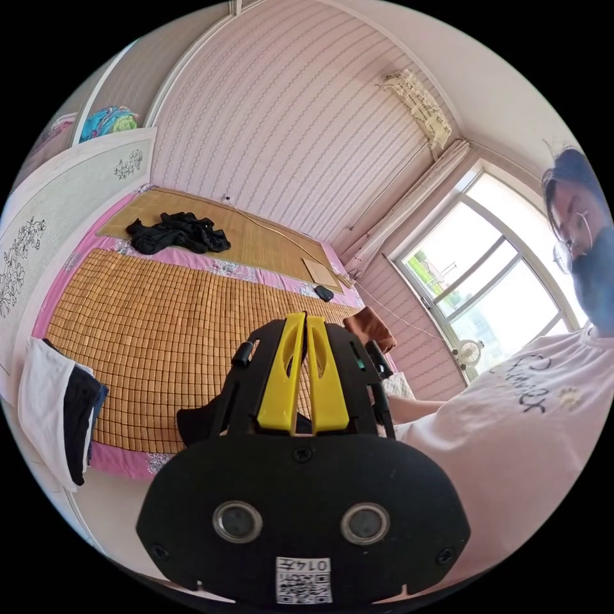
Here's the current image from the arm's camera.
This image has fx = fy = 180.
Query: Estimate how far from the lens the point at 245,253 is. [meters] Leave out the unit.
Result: 1.26
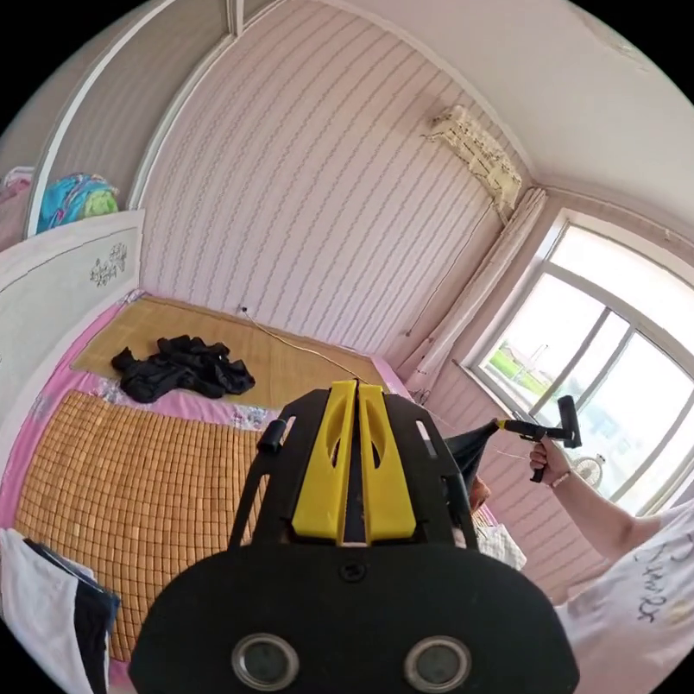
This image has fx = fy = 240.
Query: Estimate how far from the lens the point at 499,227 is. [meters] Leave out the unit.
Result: 2.12
